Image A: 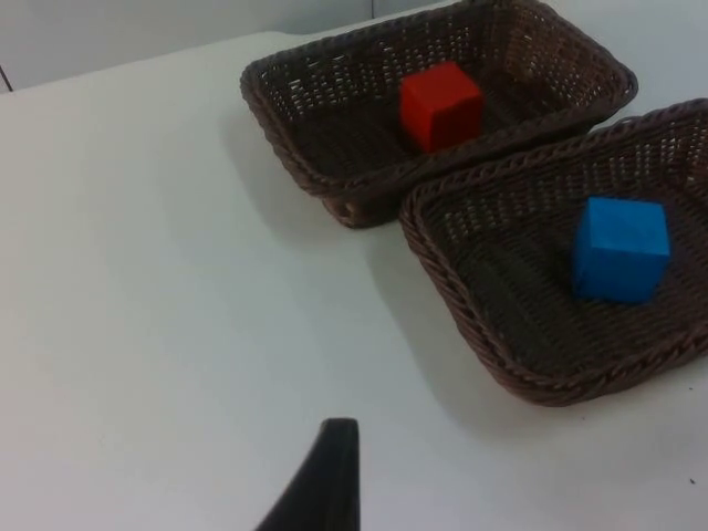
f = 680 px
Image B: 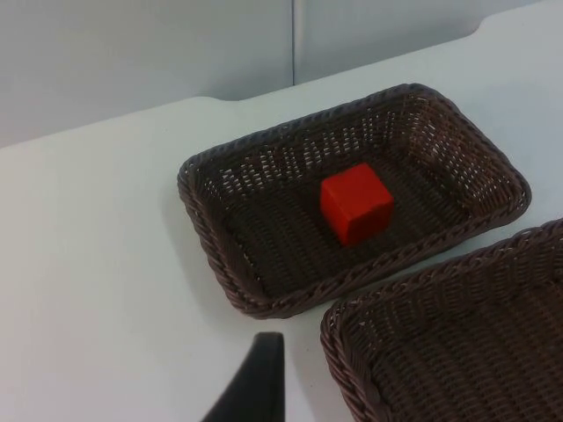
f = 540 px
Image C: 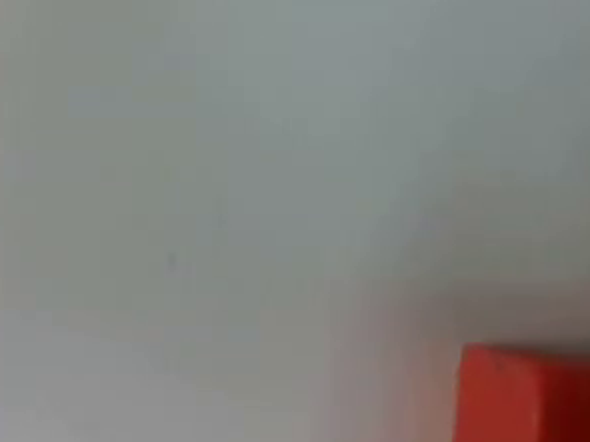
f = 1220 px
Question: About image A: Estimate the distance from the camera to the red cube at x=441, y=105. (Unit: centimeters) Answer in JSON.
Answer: {"result_cm": 53.7}

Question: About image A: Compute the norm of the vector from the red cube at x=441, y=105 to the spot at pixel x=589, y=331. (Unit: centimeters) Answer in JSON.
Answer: {"result_cm": 20.8}

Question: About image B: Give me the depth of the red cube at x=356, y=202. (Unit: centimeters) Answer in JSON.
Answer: {"result_cm": 48.5}

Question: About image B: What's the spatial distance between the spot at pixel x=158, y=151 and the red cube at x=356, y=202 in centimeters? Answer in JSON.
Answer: {"result_cm": 25.9}

